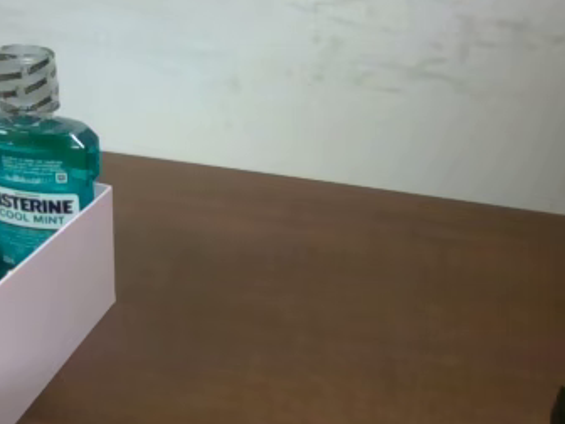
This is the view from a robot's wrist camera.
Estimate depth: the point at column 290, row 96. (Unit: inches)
about 23in
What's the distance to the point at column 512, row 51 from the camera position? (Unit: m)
about 0.56m
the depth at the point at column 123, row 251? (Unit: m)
about 0.44m
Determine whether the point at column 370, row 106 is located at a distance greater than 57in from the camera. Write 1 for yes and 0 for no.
0
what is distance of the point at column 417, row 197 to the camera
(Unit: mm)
about 621mm
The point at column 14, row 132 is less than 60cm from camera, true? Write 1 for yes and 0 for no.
1
